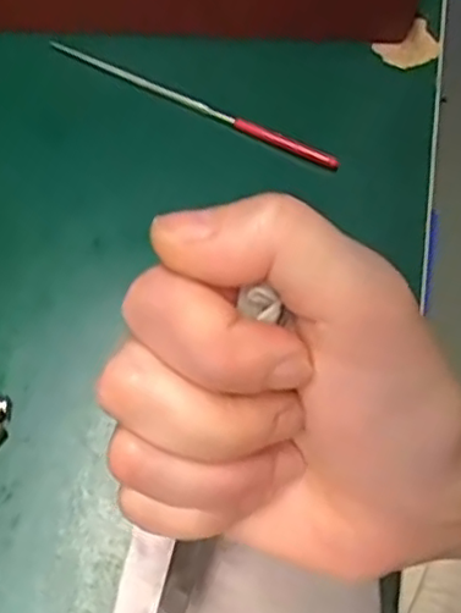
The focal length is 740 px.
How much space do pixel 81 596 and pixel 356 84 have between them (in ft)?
0.77

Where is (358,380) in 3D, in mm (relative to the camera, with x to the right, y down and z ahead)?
(26, 15, 154)

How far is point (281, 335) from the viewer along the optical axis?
0.16 meters

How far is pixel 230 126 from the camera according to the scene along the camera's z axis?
0.32 metres

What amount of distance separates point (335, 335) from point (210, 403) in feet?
0.10

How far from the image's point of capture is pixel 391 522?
171 millimetres

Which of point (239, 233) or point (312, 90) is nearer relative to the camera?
point (239, 233)

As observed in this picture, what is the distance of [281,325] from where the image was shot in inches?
6.37

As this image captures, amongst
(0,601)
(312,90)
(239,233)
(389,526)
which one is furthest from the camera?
(312,90)

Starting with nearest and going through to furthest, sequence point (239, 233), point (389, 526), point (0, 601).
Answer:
point (239, 233) < point (389, 526) < point (0, 601)

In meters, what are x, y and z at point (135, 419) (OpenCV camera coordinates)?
(-0.021, 0.025, 0.159)

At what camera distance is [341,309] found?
15.1 centimetres

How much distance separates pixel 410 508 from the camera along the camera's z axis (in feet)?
0.55

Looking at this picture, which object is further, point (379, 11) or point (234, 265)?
point (379, 11)

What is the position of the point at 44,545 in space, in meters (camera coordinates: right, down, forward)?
(-0.061, 0.079, 0.239)

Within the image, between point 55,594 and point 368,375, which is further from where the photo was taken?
point 55,594

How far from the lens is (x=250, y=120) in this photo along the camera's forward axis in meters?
0.31

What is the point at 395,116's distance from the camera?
1.059 feet

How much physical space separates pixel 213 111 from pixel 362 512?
0.647 ft

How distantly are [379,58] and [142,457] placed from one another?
0.24 meters

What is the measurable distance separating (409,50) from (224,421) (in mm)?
243

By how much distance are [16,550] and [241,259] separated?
0.15m

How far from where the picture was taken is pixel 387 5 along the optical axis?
1.051ft
